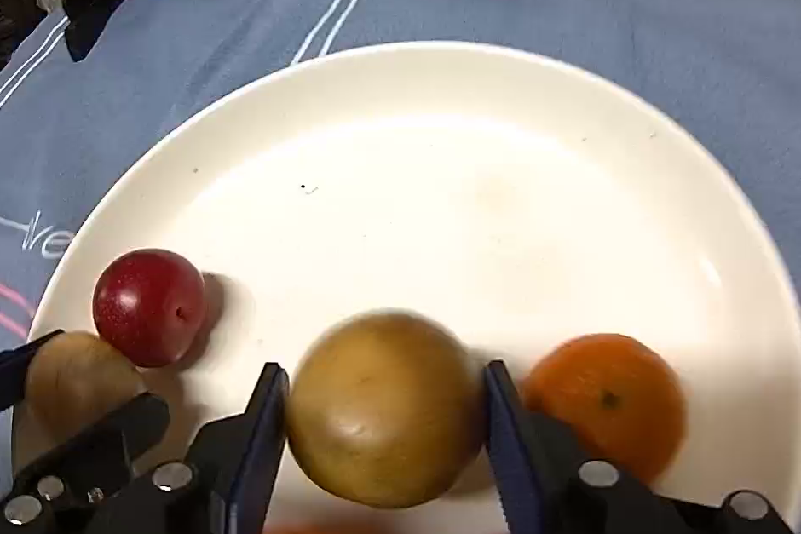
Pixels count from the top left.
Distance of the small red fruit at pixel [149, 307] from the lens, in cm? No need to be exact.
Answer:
Approx. 15 cm
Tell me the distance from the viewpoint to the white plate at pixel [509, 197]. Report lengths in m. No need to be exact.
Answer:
Approx. 0.18 m
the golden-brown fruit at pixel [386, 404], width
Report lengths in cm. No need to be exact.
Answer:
Approx. 4 cm
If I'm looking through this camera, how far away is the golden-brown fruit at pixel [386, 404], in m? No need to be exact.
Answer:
Approx. 0.10 m
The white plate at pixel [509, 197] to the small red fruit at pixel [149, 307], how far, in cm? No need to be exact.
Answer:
Approx. 13 cm
